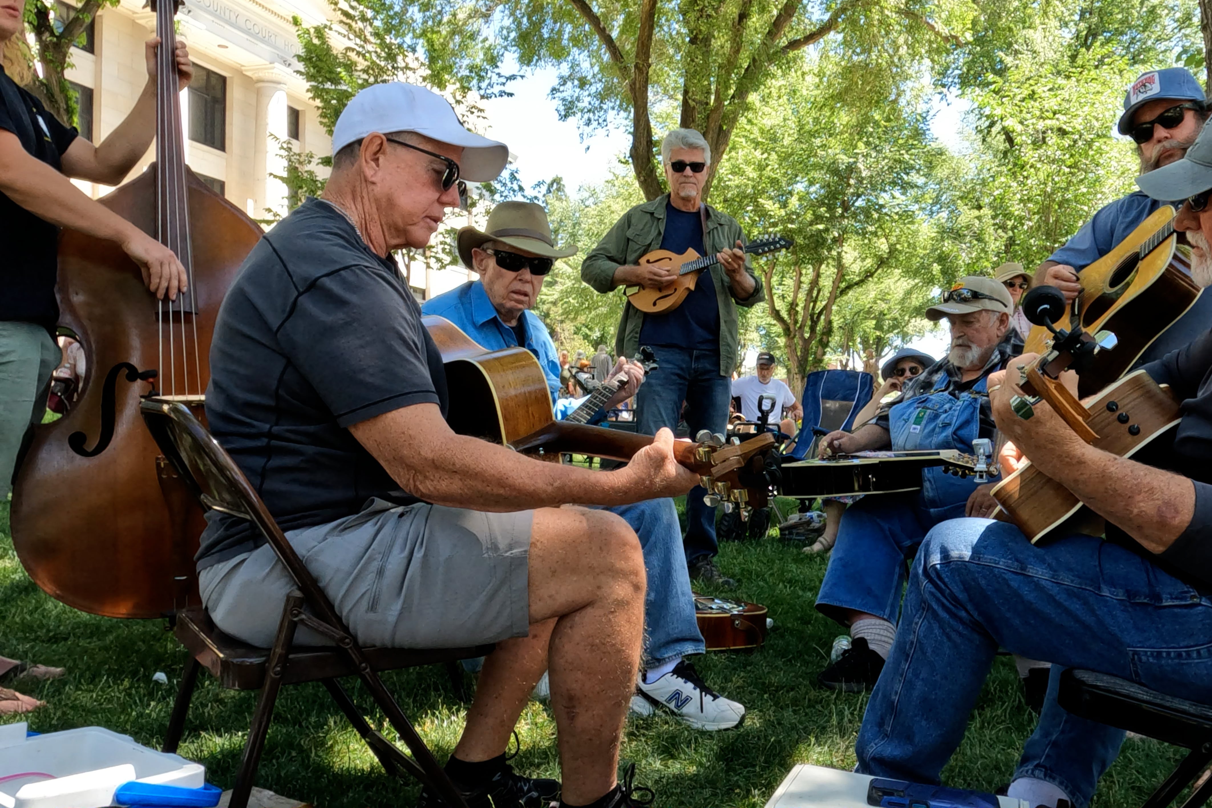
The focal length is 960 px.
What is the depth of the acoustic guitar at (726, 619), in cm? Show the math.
Endpoints: (696, 620), (767, 620)
True size ≈ 30.6 cm
Size in the image = 767 − 696 = 71 px
Distance from the camera = focal length × true size / size in the image = 960 × 30.6 / 71 = 413.7 cm
